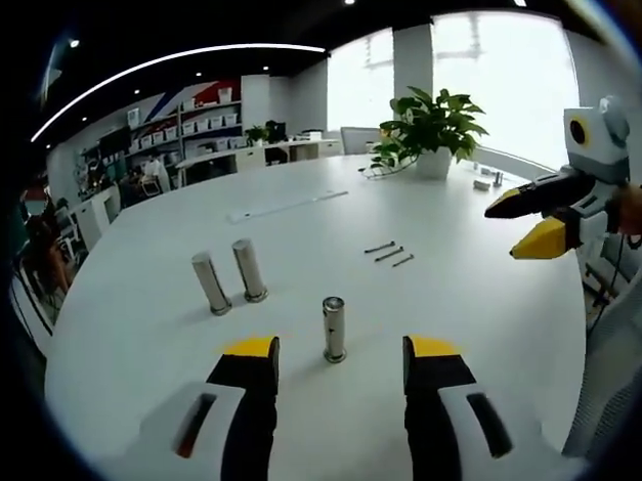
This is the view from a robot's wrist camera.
> Find the real distance, not the image one, between the spot at [225, 97] and the spot at [197, 113]. I need it in metres. A rough figure will do.
0.8
> Tell me if the spot at [431, 363] is nearer to the camera than 0.2 m. True or false?
true
> Estimate how far from the lens the spot at [251, 77] is. I need it in metres. A rough figure will do.
4.0
> what is distance of the spot at [197, 113] to the camera
I need it in metres. A rough figure will do.
3.8
> Camera-to-spot at [508, 142] range in metres? A rough figure will do.
1.4
